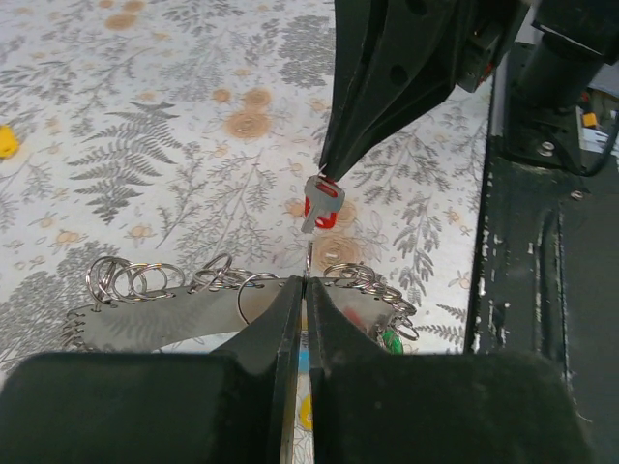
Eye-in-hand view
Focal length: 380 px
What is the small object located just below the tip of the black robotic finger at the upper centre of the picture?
A key
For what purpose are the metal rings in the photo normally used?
Holding keys together
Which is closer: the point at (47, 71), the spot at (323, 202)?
The spot at (323, 202)
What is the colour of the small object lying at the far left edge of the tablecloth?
Yellow
